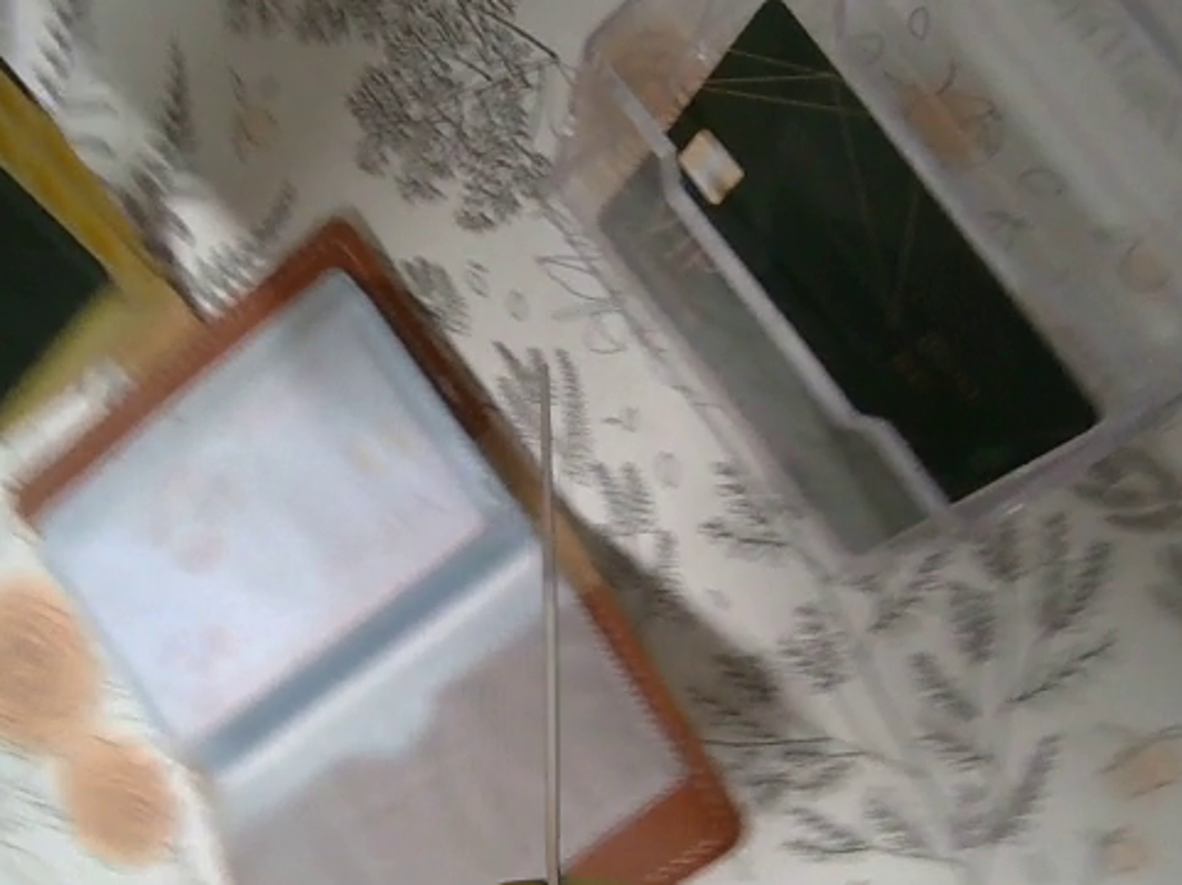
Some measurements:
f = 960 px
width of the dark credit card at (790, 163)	0.029m
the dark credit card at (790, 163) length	0.083m
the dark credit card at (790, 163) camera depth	0.157m
